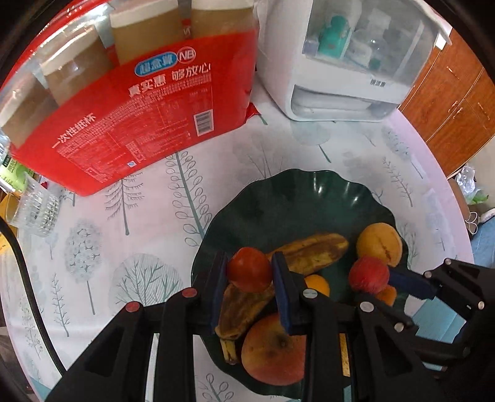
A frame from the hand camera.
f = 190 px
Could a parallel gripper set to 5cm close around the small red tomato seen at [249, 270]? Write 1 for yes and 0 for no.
1
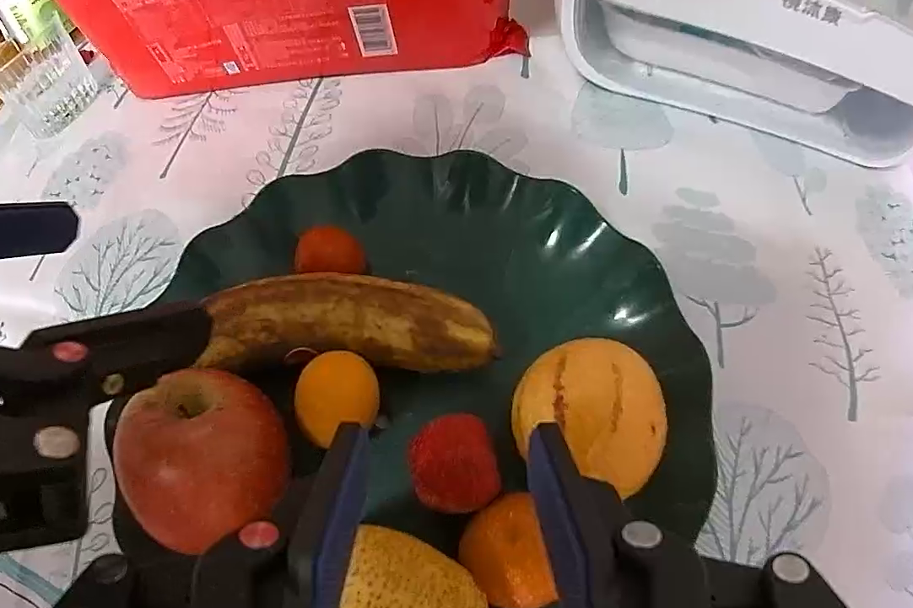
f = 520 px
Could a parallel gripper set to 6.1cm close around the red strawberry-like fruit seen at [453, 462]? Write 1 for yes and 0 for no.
1
